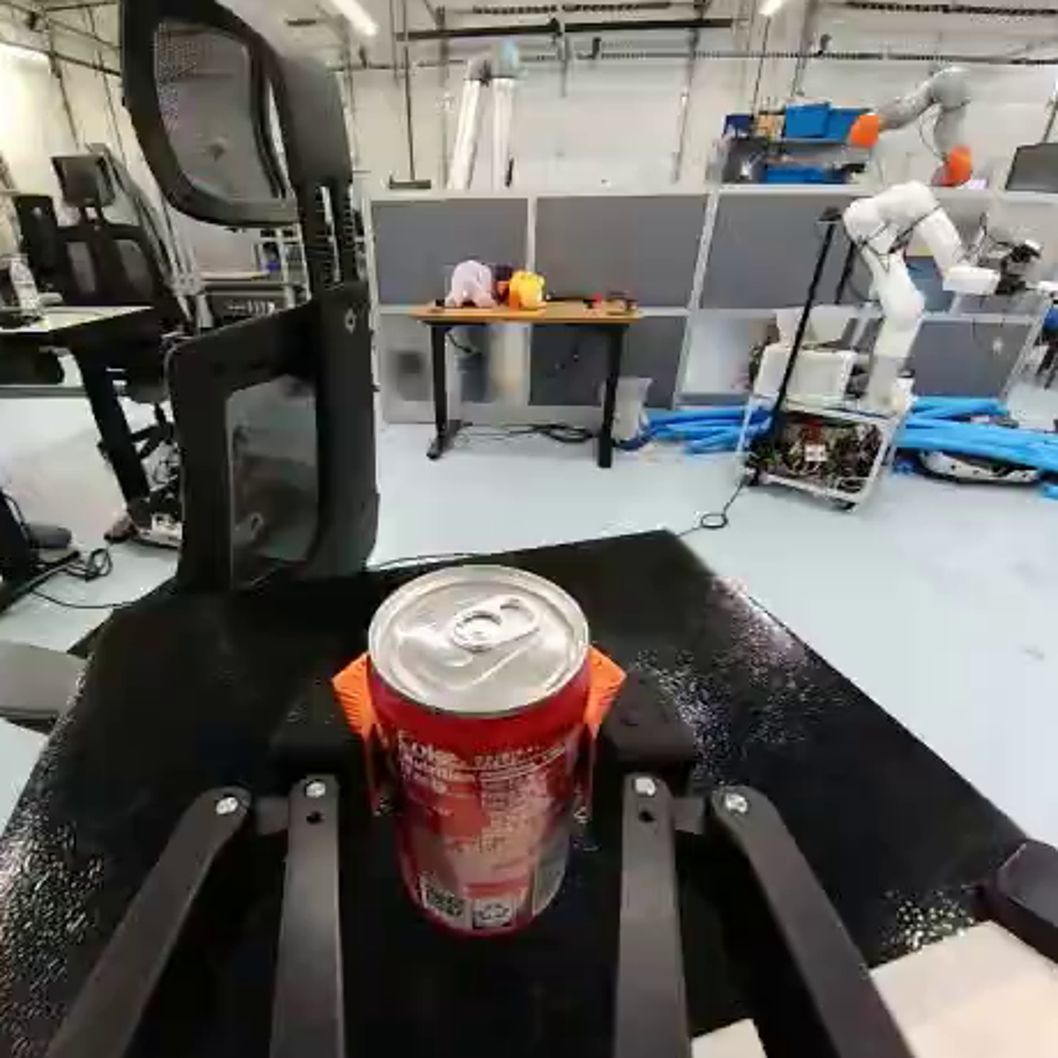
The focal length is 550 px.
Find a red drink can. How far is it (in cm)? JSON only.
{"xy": [478, 648], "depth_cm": 13.0}
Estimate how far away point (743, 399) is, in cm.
310.3
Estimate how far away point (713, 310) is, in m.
2.854
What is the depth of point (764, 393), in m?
2.421
